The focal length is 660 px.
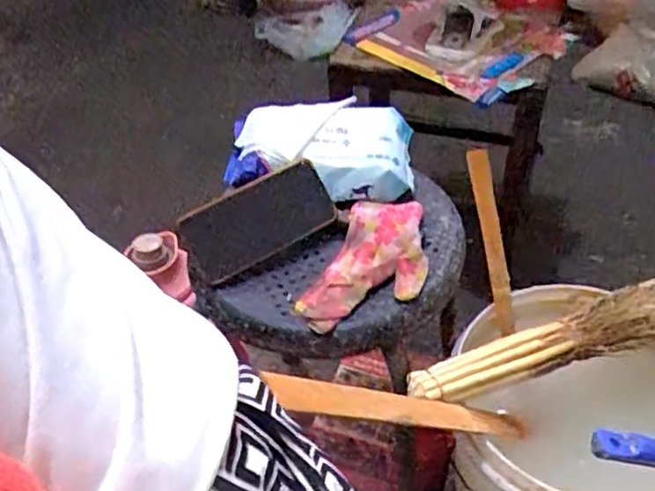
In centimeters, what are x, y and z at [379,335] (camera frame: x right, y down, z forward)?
(4.9, 8.4, 61.0)

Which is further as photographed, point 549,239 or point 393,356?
point 549,239

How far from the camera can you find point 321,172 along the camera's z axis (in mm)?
714

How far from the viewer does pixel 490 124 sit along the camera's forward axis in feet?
3.743

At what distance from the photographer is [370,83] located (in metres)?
1.123

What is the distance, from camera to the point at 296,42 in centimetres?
188.3

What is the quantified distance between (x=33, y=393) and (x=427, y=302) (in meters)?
0.476

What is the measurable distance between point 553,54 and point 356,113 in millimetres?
413

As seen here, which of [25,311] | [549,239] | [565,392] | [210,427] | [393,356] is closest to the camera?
[25,311]

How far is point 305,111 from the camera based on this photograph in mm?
773

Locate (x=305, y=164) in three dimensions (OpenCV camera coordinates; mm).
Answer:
(-23, -88, 712)

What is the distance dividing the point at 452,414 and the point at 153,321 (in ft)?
1.354

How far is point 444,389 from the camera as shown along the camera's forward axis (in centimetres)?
60.3

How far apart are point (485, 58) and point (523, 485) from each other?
2.276ft

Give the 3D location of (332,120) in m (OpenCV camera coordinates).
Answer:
(0.006, -0.144, 0.756)

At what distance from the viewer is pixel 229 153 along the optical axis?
2.496ft

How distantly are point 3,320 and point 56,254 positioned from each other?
2.8cm

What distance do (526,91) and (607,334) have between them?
447mm

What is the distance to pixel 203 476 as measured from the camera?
0.697 ft

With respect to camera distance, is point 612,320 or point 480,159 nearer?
point 612,320

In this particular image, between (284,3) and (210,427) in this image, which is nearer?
(210,427)

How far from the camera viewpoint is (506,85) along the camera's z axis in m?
0.945

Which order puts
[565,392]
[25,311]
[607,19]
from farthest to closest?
[607,19], [565,392], [25,311]
